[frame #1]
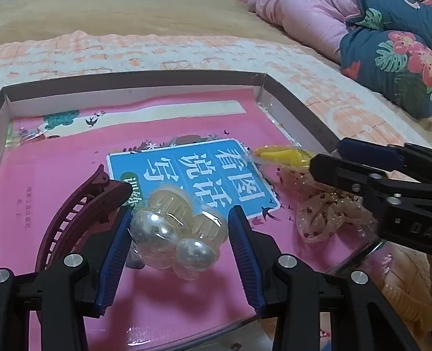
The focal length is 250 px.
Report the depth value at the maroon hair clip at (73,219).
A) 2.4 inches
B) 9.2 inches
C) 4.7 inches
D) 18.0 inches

C)

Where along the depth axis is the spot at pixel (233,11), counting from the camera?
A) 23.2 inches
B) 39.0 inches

B)

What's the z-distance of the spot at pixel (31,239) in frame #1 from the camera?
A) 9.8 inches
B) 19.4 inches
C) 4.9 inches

C)

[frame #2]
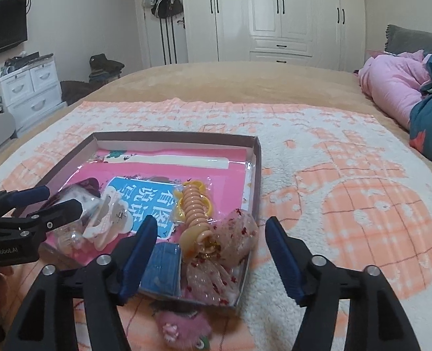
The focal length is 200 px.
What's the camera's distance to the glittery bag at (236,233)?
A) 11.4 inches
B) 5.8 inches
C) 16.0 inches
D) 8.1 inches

B)

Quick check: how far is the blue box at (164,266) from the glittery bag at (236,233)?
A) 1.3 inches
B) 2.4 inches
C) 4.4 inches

B)

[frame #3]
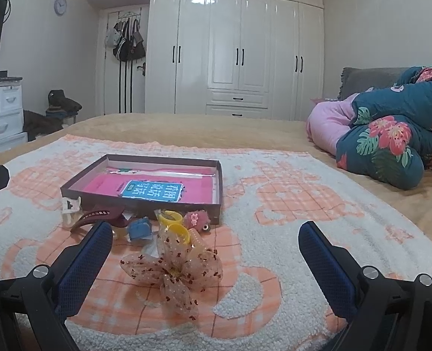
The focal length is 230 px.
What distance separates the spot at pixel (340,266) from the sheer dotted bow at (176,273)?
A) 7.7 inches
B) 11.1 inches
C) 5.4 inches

A)

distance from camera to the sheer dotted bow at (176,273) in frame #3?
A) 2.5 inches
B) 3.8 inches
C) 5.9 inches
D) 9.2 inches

D)

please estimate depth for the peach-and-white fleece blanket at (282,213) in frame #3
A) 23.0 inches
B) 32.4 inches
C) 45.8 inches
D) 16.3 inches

D)

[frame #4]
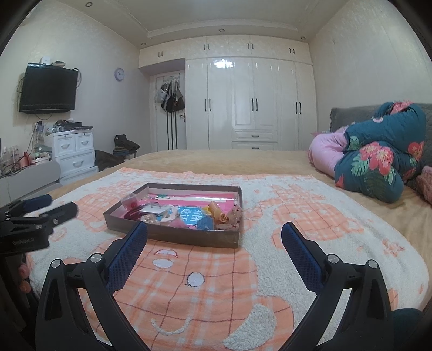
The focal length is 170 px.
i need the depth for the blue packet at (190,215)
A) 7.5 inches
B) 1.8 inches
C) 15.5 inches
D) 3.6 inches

C)

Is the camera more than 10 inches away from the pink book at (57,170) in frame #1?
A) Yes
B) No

B)

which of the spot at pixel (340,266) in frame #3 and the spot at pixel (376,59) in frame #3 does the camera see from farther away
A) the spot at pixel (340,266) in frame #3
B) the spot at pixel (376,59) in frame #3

B)

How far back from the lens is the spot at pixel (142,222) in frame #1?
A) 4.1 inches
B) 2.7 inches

A)

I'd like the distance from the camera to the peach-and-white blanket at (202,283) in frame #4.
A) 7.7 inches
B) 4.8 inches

A)

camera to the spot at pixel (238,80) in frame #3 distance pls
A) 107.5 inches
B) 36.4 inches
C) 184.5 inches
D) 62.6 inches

A)

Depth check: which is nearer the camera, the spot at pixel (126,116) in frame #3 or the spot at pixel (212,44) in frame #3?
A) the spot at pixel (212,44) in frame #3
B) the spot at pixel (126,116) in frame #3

B)

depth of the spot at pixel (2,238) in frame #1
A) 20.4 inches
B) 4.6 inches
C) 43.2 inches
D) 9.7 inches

B)

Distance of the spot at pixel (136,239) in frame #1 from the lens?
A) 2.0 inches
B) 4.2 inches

B)

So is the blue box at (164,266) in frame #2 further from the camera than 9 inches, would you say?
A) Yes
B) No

B)

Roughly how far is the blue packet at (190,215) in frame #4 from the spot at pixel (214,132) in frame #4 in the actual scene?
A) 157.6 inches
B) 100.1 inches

B)

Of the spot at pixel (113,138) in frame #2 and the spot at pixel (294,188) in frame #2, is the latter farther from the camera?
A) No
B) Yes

A)

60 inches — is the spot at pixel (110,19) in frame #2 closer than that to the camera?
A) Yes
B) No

B)

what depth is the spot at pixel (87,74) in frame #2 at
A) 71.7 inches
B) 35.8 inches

A)

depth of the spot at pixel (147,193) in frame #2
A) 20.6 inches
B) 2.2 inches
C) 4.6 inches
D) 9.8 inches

D)

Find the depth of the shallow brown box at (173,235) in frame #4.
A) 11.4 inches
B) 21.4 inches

A)

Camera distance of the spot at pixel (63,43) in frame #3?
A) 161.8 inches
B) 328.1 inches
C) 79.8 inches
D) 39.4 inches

C)

